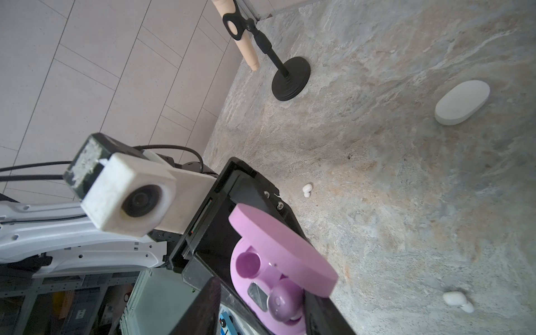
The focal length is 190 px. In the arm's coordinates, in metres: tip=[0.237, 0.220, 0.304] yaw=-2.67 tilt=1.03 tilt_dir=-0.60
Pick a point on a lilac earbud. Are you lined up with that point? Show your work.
Lilac earbud: at (285, 299)
Spot straight below the gripper: (260, 284)
Error right in the image ≈ 0.019 m
Error up in the image ≈ -0.003 m
Image right, in the arm's axes = (cos(yaw), sin(yaw)) = (cos(-2.67), sin(-2.67)) = (-0.891, -0.454)
Image up, in the arm's axes = (-sin(yaw), cos(yaw)) = (0.454, -0.891)
Move = error right * image right + error up * image up = 0.019 * (-0.891, -0.454) + (-0.003) * (0.454, -0.891) = (-0.018, -0.006) m
Target = tip + move = (0.237, 0.220) + (-0.018, -0.006) = (0.219, 0.214) m
Distance to move = sqrt((-0.018)^2 + (-0.006)^2) = 0.019 m
Lined up (within 0.02 m)? 0.019 < 0.02, so yes
